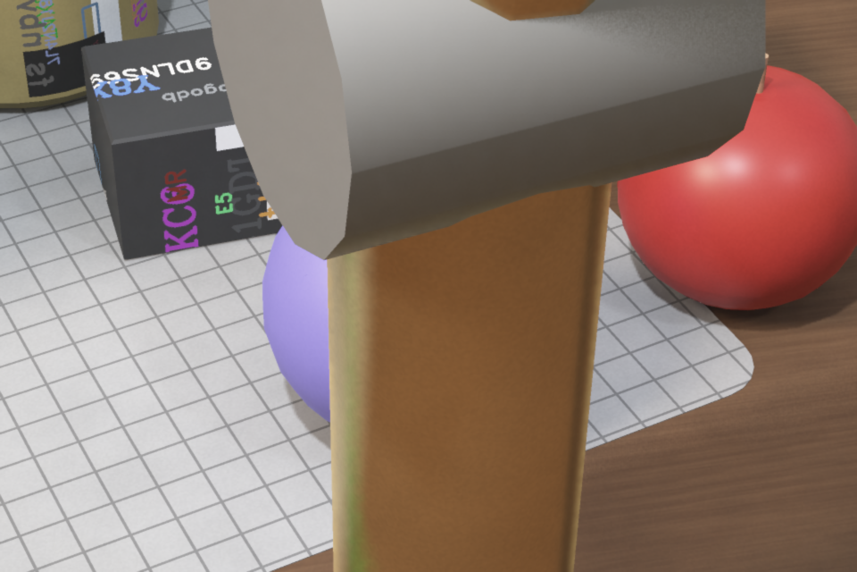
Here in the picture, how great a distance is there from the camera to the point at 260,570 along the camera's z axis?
16.73 inches

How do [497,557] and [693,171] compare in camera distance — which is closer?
[497,557]

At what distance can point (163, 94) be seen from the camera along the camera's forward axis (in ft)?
1.631

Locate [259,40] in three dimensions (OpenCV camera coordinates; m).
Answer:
(-0.022, -0.032, 0.253)

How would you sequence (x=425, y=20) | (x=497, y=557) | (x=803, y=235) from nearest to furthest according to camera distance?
(x=425, y=20), (x=497, y=557), (x=803, y=235)

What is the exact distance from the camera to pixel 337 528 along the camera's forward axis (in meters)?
0.316

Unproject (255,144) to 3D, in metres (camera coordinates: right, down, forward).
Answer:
(-0.024, -0.020, 0.268)

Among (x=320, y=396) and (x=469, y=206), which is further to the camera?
(x=320, y=396)

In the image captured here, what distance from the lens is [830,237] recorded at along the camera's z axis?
46.4 centimetres

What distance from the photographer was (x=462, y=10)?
9.09 inches

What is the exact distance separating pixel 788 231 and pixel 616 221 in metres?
0.073

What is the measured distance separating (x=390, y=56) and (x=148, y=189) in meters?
0.274

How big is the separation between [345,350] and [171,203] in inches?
8.74

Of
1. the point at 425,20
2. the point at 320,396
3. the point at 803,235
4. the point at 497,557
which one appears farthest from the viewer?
the point at 803,235

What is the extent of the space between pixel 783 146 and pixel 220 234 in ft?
0.493

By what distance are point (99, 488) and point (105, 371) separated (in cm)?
4.0

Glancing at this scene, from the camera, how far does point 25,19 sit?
53.3cm

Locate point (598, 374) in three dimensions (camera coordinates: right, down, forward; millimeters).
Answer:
(42, 22, 476)

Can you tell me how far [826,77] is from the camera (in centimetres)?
57.8

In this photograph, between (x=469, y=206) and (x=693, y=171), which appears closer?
(x=469, y=206)

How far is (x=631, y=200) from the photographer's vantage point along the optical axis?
476 mm

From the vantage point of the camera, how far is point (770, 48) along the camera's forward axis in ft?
1.935

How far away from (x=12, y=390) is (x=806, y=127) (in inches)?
7.97
